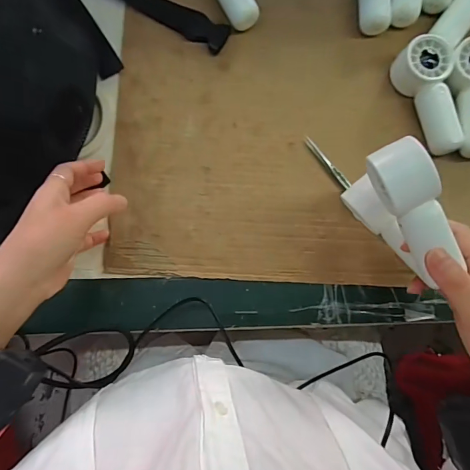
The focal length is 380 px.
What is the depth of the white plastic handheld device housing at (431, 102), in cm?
37.3
